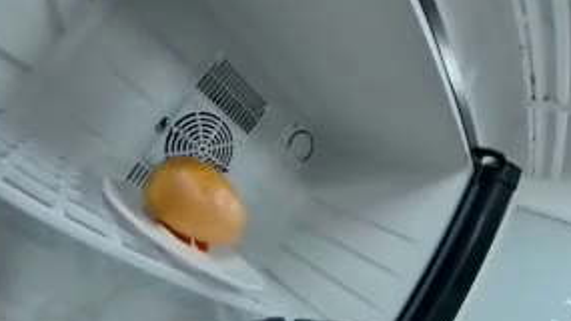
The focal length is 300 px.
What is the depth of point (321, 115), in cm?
39.2
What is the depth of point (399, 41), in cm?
21.9
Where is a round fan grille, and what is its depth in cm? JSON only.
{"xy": [199, 135], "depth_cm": 32.3}
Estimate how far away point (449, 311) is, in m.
0.274
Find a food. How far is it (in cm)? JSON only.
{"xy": [189, 195], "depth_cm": 21.8}
